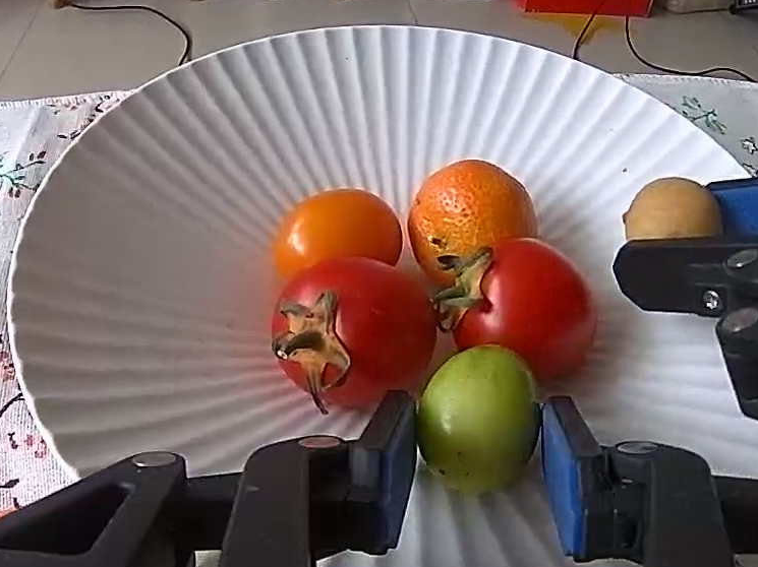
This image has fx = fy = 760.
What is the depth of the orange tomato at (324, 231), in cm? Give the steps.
Physical span ≈ 3.3 cm
Edges: (274, 238), (398, 223)
Span in pixels = √((398 − 274)² + (238 − 223)²) = 125 px
Distance = focal length × physical span / span in pixels = 760 × 3.3 / 125 = 20.1 cm
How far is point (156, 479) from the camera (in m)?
0.088
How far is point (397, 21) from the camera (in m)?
1.050
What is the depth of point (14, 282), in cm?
15.0
